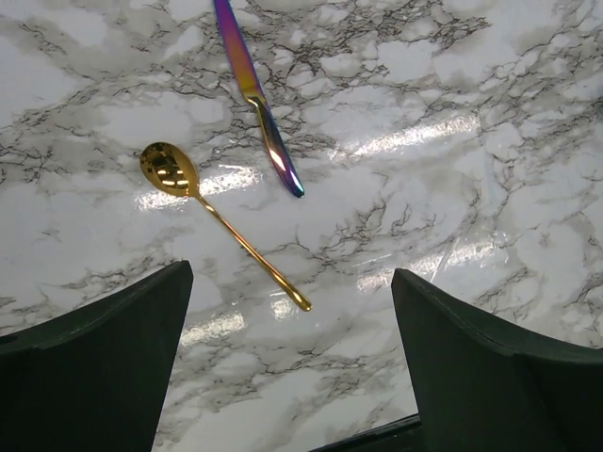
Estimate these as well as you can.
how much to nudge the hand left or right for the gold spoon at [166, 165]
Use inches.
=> 4.4 to the left
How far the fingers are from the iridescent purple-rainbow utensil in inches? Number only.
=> 10.3
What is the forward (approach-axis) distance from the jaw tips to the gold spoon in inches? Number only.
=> 6.4
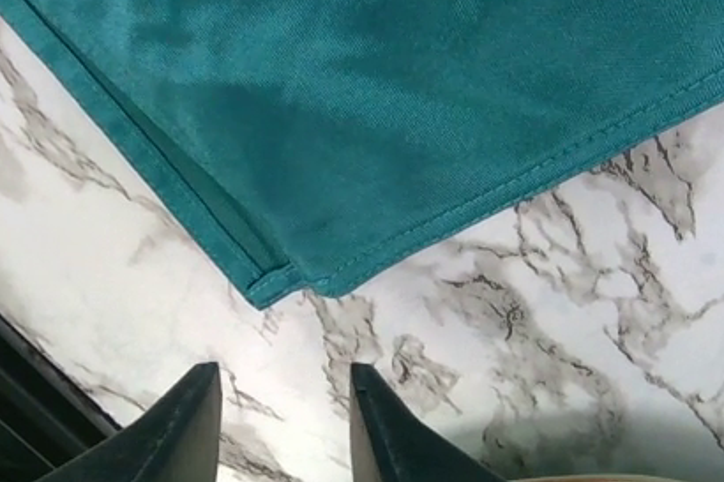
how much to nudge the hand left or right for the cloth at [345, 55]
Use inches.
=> 0.5 to the right
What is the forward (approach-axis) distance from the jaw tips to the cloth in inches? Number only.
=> 2.4
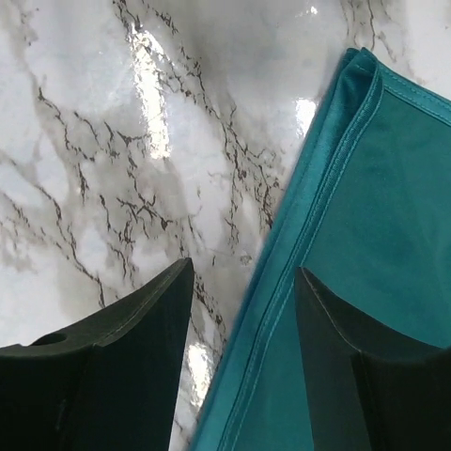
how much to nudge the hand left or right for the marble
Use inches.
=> 2.0 to the left
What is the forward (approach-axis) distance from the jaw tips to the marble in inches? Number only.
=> 2.4
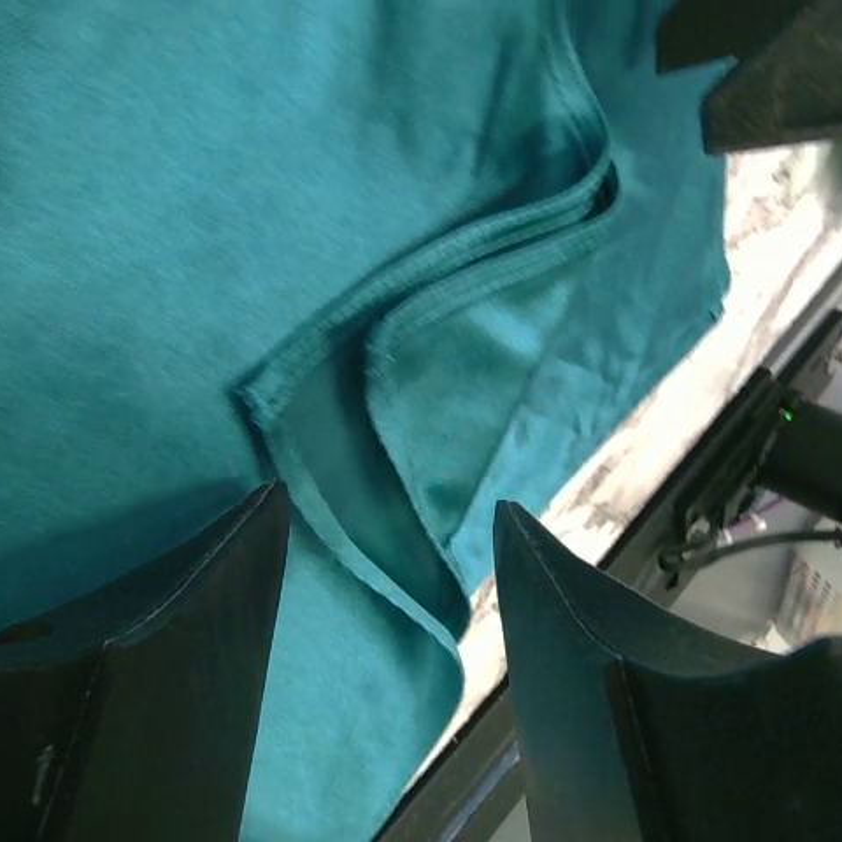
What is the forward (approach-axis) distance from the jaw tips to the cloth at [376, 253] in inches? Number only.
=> 1.9
